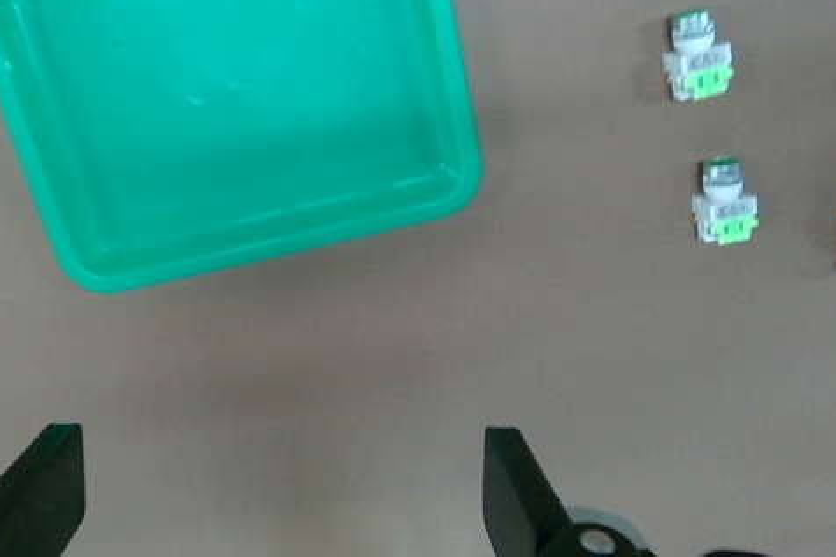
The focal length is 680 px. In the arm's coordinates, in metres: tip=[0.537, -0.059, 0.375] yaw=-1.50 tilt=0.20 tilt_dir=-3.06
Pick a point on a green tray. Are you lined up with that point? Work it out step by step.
Green tray: pixel (222, 72)
Spot straight below the gripper: (313, 127)
Error right in the picture ≈ -0.068 m
Error up in the picture ≈ 0.043 m
Picture right, in the arm's axes = (cos(yaw), sin(yaw)) = (cos(-1.50), sin(-1.50)) = (0.071, -0.997)
Picture up, in the arm's axes = (-sin(yaw), cos(yaw)) = (0.997, 0.071)
Move = error right × picture right + error up × picture up = -0.068 × (0.071, -0.997) + 0.043 × (0.997, 0.071) = (0.038, 0.071) m
Target = tip + move = (0.537, -0.059) + (0.038, 0.071) = (0.575, 0.012) m
Length of the move = √(0.038² + 0.071²) = 0.081 m
Lined up (within 0.02 m)? 0.081 ≥ 0.02, so no
